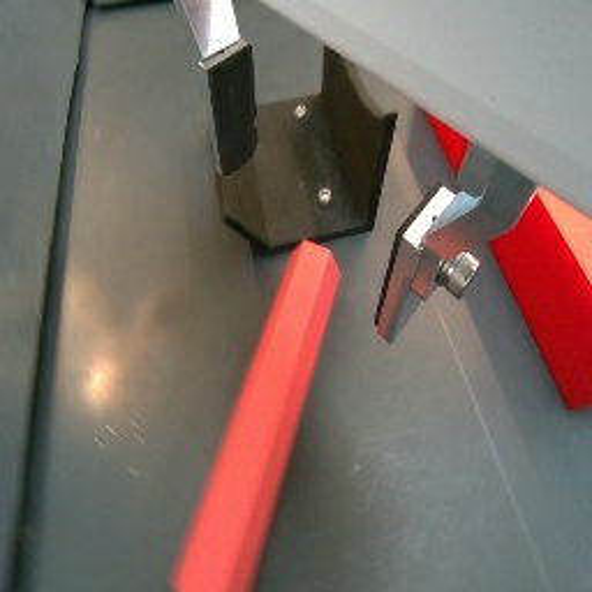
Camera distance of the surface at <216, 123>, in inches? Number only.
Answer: 7
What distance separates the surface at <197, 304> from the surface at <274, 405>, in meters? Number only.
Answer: 0.09
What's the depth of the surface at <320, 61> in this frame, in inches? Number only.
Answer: 14
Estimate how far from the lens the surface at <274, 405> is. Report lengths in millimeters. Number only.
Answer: 179
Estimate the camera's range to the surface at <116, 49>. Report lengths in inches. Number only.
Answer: 14
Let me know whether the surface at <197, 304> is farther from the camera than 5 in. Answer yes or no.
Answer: Yes.
